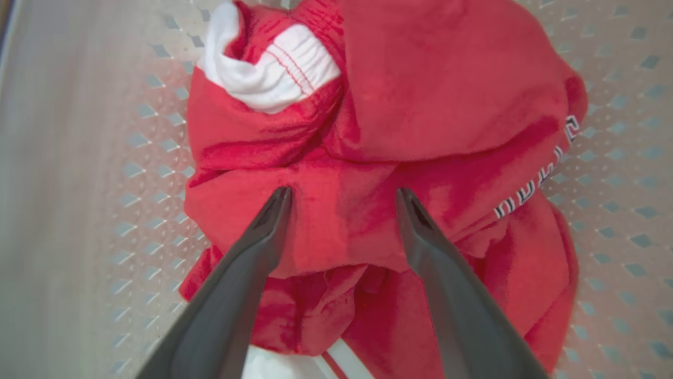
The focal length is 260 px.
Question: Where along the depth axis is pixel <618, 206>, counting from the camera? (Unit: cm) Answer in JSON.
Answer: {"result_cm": 11.7}

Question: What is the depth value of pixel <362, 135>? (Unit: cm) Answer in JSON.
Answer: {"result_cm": 10.3}

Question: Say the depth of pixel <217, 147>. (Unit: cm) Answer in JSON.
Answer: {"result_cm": 11.5}

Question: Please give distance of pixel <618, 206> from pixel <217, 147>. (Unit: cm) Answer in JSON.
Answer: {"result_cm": 19.0}

